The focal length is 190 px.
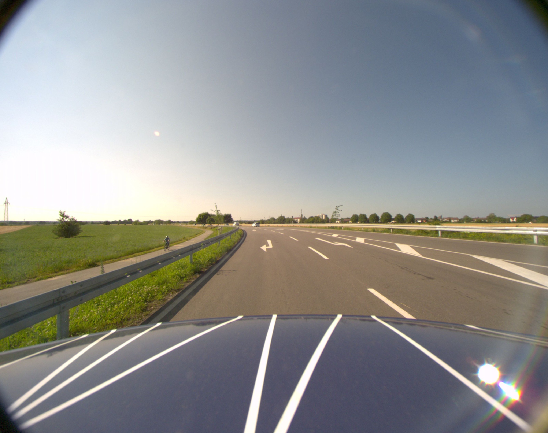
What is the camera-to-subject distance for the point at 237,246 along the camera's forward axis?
11765mm

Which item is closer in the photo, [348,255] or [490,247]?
[348,255]

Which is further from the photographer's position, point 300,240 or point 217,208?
point 217,208

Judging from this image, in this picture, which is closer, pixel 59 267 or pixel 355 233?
pixel 59 267

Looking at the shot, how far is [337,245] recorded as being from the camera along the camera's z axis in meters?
10.9

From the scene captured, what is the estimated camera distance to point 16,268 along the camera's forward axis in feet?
40.1

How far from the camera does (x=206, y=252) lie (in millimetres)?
8974

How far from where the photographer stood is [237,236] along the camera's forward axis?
17.7m

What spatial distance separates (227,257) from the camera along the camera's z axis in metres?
8.53

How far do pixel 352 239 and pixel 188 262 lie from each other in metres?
11.1

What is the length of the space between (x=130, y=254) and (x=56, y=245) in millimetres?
17991

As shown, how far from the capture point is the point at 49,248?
2288 cm

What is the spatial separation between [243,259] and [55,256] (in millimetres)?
18768

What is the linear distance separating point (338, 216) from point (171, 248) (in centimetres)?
2768

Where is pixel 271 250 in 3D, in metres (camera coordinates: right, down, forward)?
(-0.18, 1.64, 9.90)

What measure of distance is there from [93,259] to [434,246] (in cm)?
2302

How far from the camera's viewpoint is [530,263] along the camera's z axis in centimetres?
600

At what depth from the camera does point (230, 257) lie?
8.70 meters

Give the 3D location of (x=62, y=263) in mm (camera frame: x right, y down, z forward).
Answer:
(-14047, 2966, 12721)

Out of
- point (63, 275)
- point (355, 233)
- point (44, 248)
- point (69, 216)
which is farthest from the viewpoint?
point (69, 216)

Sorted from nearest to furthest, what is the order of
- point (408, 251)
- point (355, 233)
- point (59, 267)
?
point (408, 251)
point (59, 267)
point (355, 233)

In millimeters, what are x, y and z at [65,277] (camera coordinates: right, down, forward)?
(-12075, 3378, 11071)

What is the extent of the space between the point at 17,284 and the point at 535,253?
76.8 feet
